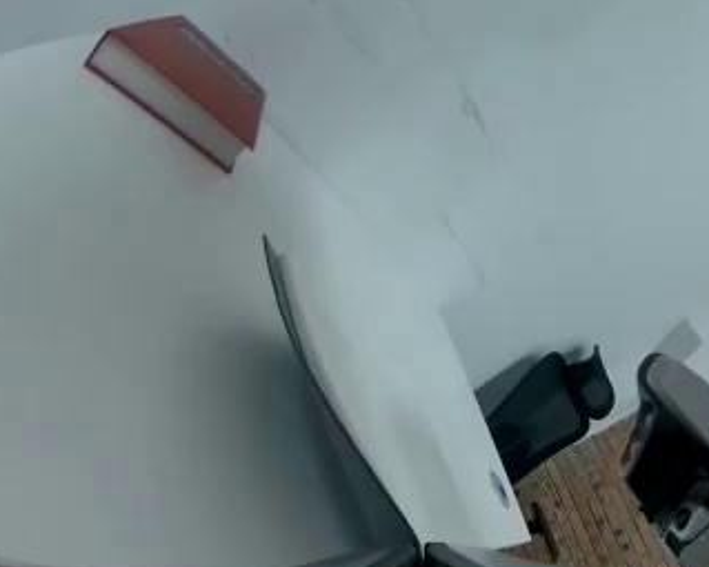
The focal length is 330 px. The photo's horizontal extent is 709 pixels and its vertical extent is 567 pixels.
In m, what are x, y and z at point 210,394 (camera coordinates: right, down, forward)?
(-0.080, 0.057, 0.173)

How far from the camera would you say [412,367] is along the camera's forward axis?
0.437 metres

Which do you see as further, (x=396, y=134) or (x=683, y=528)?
(x=396, y=134)

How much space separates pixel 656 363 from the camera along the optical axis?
0.157 meters

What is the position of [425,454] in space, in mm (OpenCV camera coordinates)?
(72, 177, 312)

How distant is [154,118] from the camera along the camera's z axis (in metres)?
0.284

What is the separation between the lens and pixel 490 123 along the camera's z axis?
58.4 cm

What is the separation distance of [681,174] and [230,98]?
3.277 feet

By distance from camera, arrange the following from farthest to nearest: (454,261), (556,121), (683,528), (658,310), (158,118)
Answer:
1. (658,310)
2. (454,261)
3. (556,121)
4. (158,118)
5. (683,528)

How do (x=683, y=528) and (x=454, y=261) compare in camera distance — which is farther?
(x=454, y=261)

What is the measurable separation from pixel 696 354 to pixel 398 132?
64.48 inches

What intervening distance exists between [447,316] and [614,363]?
3.255ft

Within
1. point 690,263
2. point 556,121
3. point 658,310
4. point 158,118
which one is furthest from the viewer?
point 658,310

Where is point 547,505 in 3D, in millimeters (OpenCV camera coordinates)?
(944, 1056, 1216)

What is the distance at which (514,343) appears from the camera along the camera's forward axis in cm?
99.9

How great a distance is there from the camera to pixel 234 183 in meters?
0.339

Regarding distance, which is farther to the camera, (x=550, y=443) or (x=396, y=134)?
(x=550, y=443)

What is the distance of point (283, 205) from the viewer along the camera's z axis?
1.337 ft

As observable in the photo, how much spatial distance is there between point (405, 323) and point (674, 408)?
40.9 cm

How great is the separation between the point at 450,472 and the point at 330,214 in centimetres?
40.6

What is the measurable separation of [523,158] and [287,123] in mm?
437

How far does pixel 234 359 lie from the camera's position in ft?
0.675

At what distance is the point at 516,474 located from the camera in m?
1.123
